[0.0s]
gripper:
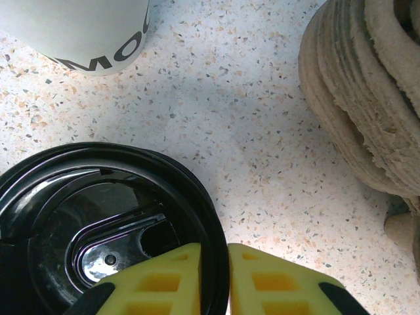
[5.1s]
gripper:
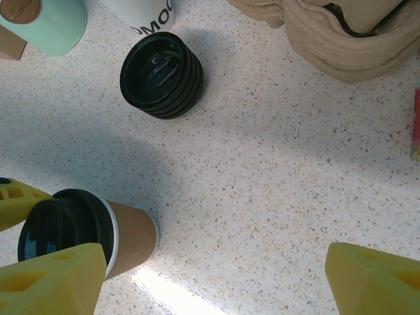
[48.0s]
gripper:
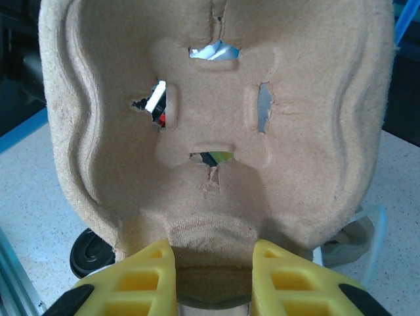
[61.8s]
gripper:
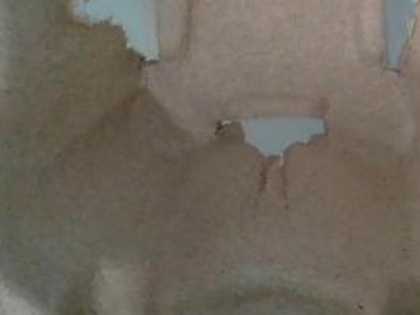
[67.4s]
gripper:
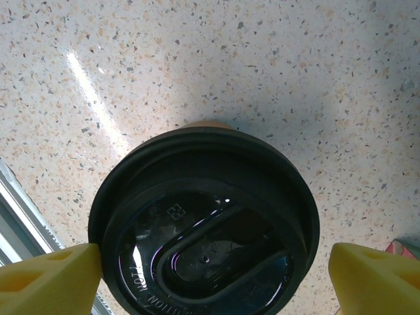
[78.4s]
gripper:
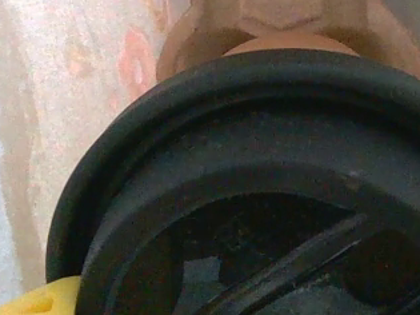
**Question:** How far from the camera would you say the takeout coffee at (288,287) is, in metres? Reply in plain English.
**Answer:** It's 0.078 metres away.

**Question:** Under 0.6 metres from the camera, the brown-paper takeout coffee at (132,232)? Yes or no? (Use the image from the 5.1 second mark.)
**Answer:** Yes.

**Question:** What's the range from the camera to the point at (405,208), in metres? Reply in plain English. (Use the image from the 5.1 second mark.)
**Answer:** Maybe 0.222 metres.

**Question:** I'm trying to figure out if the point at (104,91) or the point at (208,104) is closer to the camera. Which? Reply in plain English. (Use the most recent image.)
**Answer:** The point at (208,104) is nearer.

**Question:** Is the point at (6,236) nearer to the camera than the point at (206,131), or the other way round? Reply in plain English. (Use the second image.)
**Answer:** That's the point at (206,131).

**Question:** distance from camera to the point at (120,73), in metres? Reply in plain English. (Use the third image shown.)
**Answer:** I'd say 0.087 metres.

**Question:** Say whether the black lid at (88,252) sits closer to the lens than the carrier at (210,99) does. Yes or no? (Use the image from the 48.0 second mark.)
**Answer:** No.

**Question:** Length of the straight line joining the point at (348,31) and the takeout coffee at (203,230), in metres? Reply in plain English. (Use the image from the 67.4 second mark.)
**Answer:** approx 0.153 metres

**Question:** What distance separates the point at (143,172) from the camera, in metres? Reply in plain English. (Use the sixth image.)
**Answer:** 0.079 metres from the camera.

